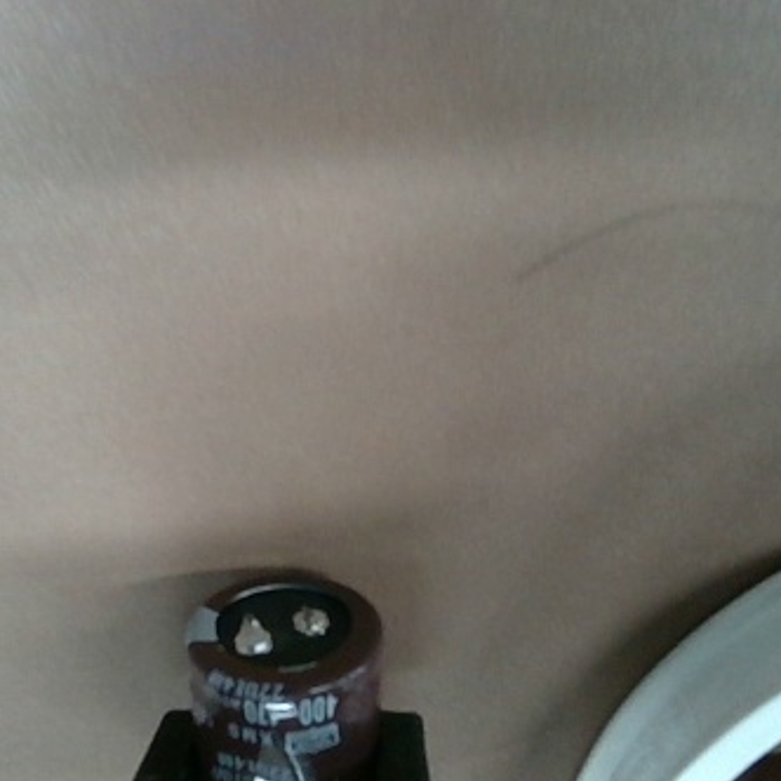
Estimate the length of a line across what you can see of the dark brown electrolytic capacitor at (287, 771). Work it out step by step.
Physical size ~ 2.6 cm
Edge pixels: (205, 771), (375, 771)
Size in pixels = 375 - 205 = 170 px
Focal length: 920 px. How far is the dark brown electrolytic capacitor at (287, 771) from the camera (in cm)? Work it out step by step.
Depth = focal length * physical size / size in pixels = 920 * 2.6 / 170 = 14.1 cm
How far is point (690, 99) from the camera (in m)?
0.125
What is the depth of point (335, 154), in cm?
12.7
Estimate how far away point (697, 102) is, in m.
0.125
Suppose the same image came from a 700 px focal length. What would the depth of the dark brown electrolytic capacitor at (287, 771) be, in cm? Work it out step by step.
Depth = focal length * physical size / size in pixels = 700 * 2.6 / 170 = 10.7 cm
